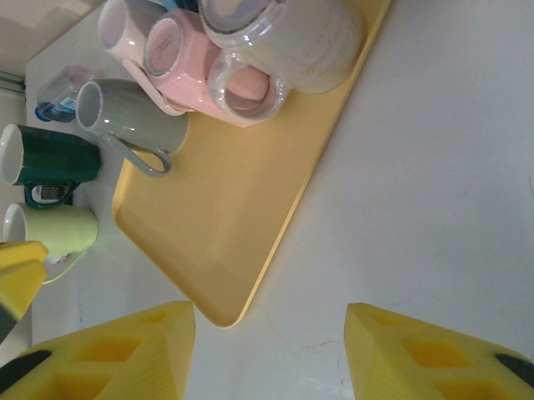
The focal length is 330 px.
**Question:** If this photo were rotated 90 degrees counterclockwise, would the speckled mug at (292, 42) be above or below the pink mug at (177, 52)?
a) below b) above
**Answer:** b)

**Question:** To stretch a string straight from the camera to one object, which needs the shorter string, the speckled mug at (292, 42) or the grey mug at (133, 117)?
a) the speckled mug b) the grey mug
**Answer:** a)

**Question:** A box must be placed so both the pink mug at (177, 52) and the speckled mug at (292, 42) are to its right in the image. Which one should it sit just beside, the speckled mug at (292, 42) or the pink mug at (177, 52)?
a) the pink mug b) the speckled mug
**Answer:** a)

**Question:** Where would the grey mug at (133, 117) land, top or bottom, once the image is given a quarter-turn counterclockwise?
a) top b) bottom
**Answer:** b)

